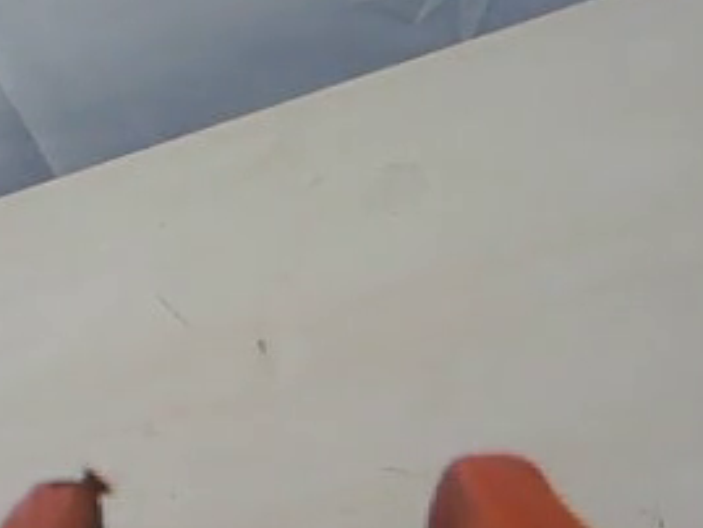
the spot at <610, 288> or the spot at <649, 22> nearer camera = spot at <610, 288>
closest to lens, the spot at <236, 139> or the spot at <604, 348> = spot at <604, 348>
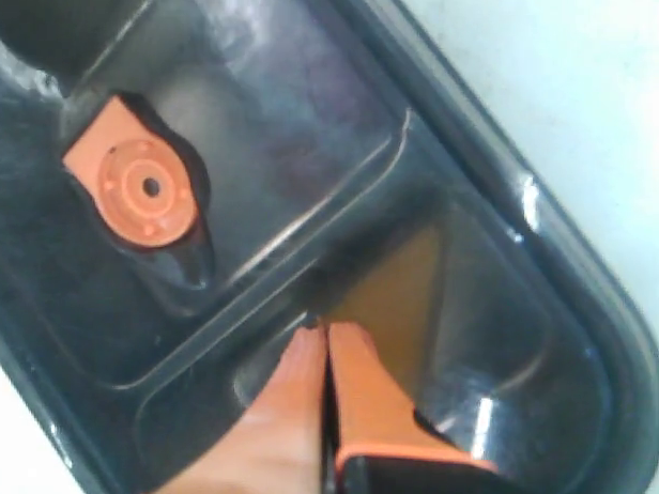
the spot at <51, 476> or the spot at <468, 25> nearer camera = spot at <468, 25>
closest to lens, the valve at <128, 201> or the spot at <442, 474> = spot at <442, 474>
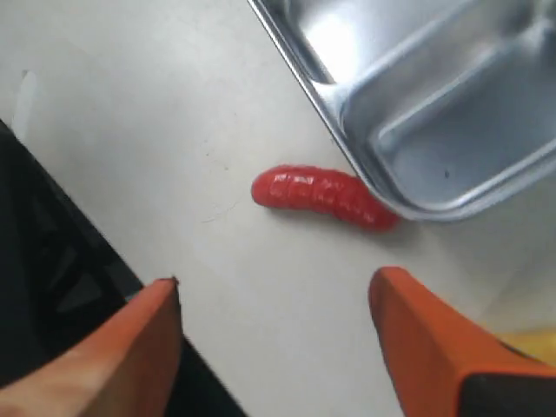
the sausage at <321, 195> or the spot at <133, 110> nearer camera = sausage at <321, 195>
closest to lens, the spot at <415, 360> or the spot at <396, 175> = spot at <415, 360>
